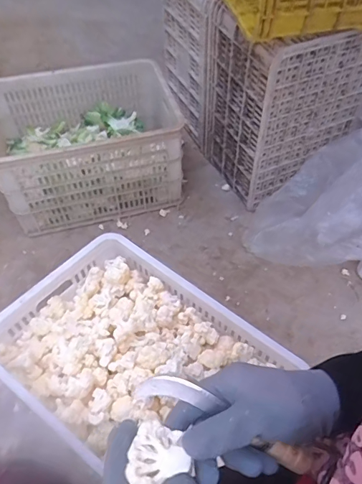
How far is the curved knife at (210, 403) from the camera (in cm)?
37.4
